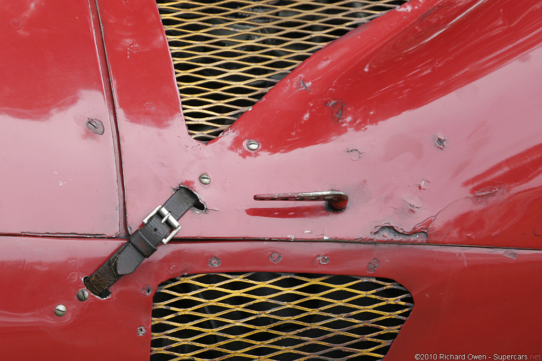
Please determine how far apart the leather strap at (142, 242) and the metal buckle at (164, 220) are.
~3.5 centimeters
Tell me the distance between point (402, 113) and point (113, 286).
~40.3 centimeters
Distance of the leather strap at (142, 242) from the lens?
~66.0 centimeters
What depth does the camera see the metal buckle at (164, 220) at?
~66.8 centimeters
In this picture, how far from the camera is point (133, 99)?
~70.8 centimeters
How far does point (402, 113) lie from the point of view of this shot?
~72.5 centimeters
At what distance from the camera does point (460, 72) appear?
~73.6 centimeters
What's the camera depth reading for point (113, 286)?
~67.7 centimeters
